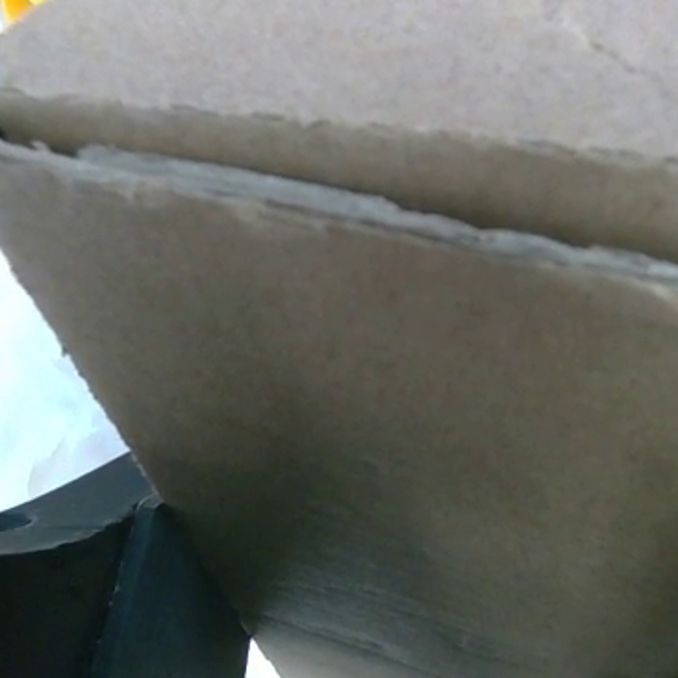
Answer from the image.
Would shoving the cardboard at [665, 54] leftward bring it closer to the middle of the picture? yes
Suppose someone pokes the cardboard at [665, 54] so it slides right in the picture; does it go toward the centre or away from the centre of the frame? away from the centre
